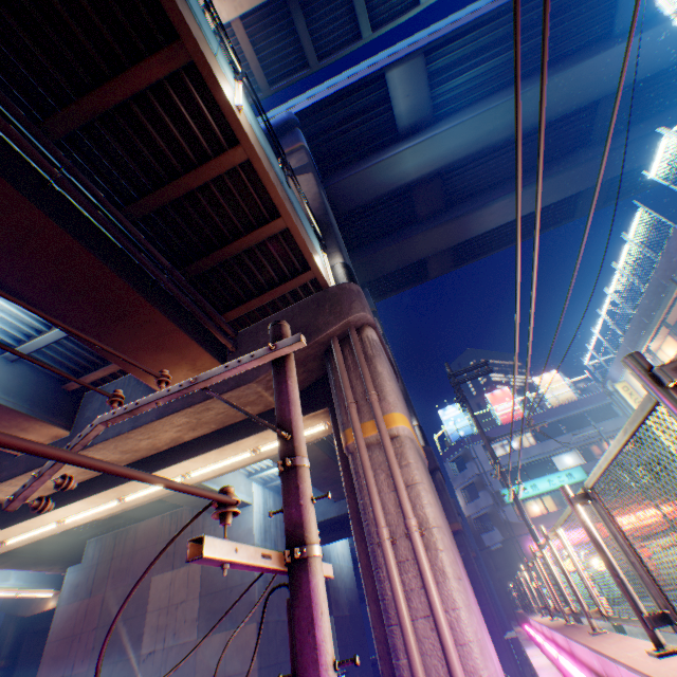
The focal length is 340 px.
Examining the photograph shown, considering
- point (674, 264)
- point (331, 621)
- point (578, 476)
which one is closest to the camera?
point (674, 264)

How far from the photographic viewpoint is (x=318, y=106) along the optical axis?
20672mm

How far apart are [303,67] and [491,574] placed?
42.8m

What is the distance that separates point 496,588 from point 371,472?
34922 millimetres

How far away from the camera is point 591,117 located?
24547 mm

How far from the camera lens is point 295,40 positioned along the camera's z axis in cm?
1758

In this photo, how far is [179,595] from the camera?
16.5 metres

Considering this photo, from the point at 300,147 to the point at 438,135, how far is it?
9.60 metres

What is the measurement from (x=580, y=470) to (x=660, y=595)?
37.2 metres

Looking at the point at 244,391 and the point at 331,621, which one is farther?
the point at 331,621

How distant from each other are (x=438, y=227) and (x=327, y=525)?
75.1 feet

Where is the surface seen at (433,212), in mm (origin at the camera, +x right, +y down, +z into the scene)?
(7630, -10188, 27281)

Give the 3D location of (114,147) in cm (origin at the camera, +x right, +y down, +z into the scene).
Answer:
(-441, -377, 668)

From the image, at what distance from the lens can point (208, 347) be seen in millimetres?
9047

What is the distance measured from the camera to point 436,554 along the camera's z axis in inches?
230

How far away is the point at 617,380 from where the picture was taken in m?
24.8

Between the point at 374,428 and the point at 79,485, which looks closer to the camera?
the point at 374,428

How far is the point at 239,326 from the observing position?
34.5 feet

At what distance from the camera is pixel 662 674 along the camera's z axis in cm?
220

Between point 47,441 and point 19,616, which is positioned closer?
point 47,441

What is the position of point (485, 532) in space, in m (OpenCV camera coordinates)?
(14.68, 19.44, 33.91)

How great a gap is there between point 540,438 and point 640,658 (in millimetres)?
38694

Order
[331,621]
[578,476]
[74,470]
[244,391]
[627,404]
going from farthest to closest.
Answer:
[578,476]
[627,404]
[331,621]
[74,470]
[244,391]
